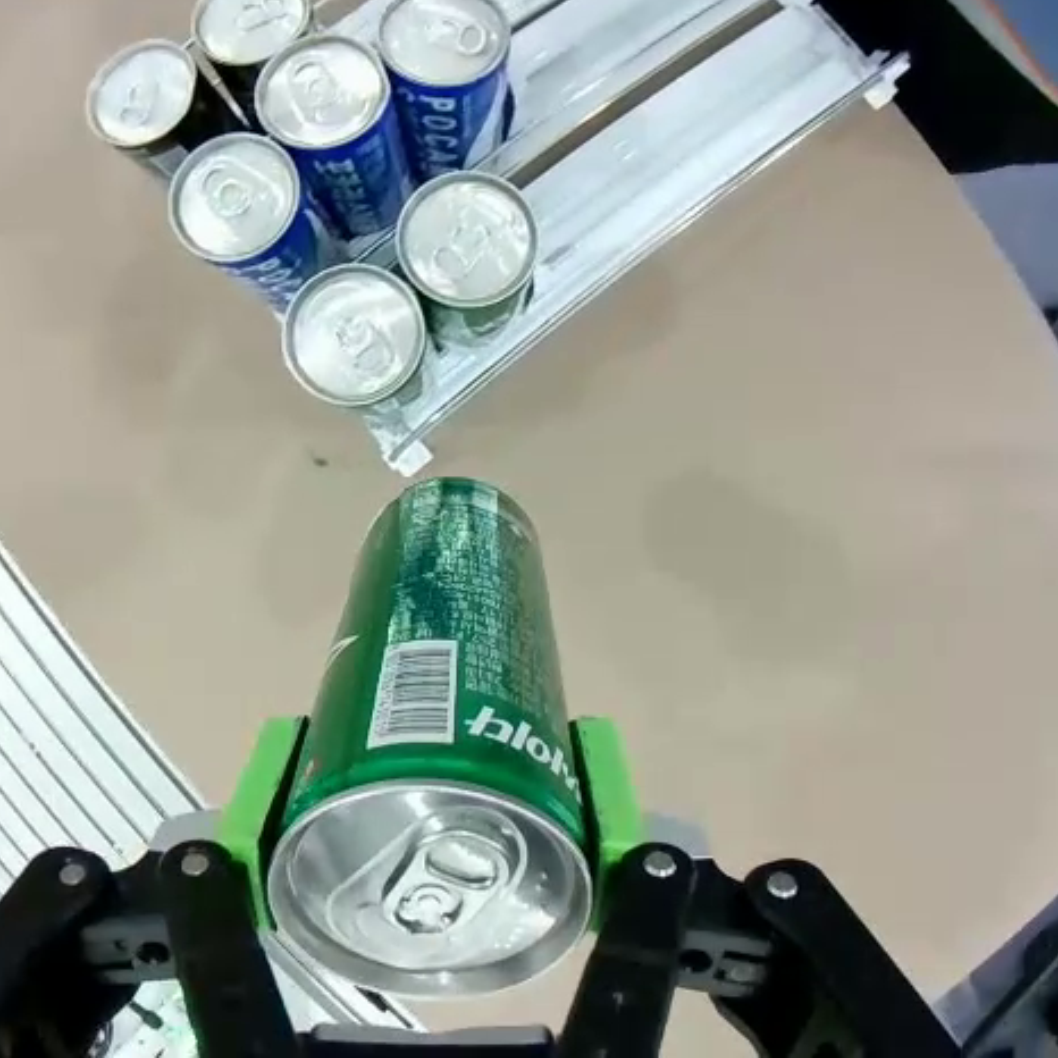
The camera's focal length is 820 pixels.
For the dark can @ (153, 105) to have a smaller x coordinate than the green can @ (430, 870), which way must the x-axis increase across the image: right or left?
right
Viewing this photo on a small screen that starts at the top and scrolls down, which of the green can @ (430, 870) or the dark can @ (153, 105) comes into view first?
the dark can
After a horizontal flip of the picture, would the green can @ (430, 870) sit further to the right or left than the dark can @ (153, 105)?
left
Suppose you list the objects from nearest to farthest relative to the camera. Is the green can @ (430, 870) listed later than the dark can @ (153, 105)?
no
